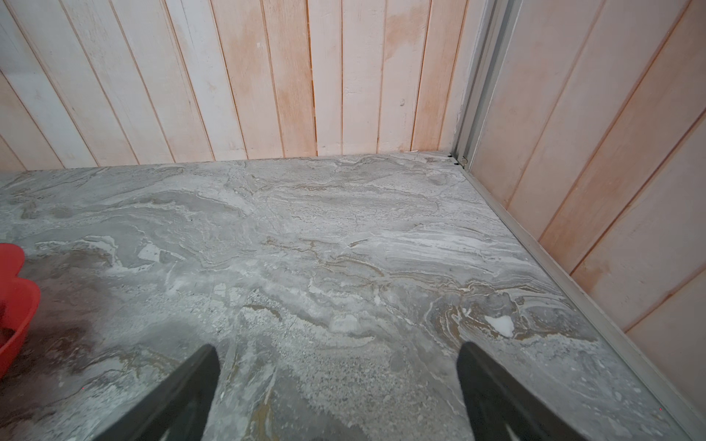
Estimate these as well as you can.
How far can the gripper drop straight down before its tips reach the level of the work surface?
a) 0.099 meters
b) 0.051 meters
a) 0.099 meters
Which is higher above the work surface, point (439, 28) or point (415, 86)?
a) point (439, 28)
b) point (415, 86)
a) point (439, 28)
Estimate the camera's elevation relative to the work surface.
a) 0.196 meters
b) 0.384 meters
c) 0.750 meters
a) 0.196 meters
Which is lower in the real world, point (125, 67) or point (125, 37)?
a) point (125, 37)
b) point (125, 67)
b) point (125, 67)
